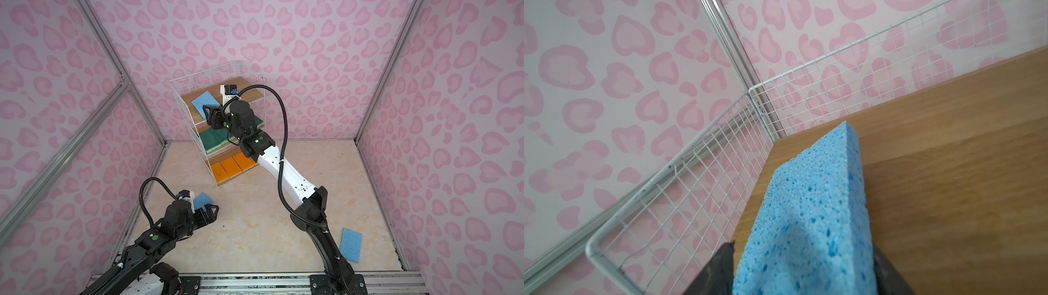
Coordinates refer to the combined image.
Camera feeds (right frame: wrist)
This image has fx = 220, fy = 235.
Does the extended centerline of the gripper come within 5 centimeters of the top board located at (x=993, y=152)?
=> no
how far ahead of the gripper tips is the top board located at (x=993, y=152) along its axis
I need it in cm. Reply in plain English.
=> Along the tool axis, the top board located at (x=993, y=152) sits beyond the tool tip by 4.5 centimeters.
